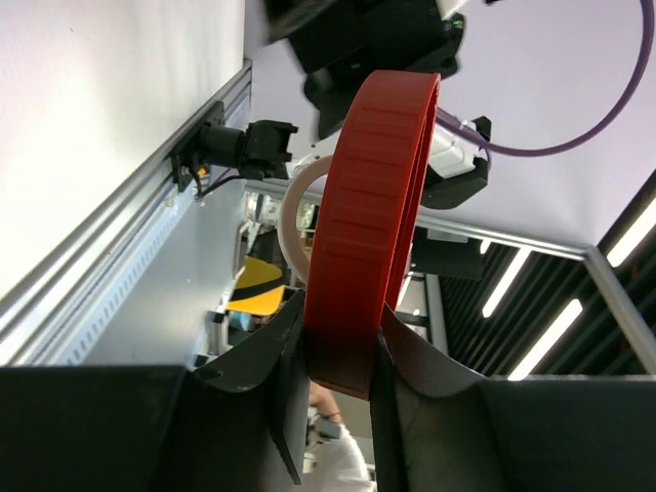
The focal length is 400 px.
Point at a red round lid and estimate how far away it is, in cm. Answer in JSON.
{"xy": [374, 183], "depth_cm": 9.7}
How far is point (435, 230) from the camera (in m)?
1.161
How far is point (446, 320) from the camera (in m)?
4.383
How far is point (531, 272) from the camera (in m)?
3.461
